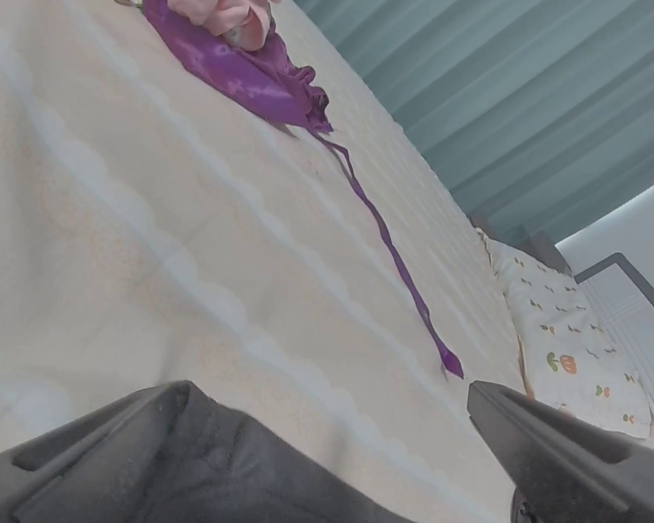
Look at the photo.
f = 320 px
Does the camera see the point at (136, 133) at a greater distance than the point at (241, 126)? no
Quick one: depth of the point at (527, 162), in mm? 1199 mm
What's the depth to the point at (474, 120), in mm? 1170 mm
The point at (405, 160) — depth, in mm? 680 mm
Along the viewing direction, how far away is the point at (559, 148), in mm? 1127 mm
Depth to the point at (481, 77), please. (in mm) 1074 mm
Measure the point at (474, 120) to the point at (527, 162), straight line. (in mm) 303 mm
